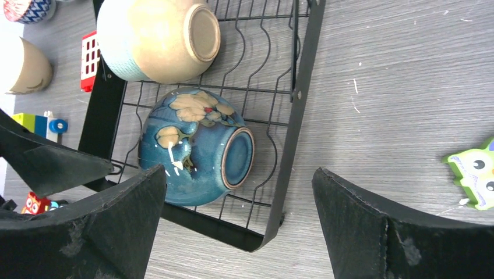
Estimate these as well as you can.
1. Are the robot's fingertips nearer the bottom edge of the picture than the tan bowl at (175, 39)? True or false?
True.
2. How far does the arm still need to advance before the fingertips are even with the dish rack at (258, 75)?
18.8 cm.
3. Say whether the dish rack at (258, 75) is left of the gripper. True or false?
False.
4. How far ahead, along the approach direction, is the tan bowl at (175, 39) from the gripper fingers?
16.4 cm.
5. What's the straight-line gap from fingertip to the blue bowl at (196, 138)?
7.1 cm.
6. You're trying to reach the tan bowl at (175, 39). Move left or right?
Left.
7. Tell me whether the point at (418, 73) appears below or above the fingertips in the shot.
Above.
